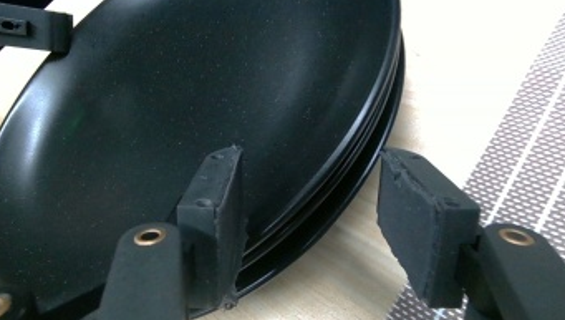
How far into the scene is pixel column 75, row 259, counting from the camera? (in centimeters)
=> Somewhere near 17.1 centimeters.
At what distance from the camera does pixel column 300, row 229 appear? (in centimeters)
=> Estimated at 10.3 centimeters.
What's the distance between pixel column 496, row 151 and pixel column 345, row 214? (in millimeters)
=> It comes to 60 millimeters.
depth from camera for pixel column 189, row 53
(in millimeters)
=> I'd estimate 215 millimeters.
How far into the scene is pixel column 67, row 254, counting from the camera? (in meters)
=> Close to 0.173 meters.
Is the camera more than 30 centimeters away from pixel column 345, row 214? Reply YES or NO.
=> NO
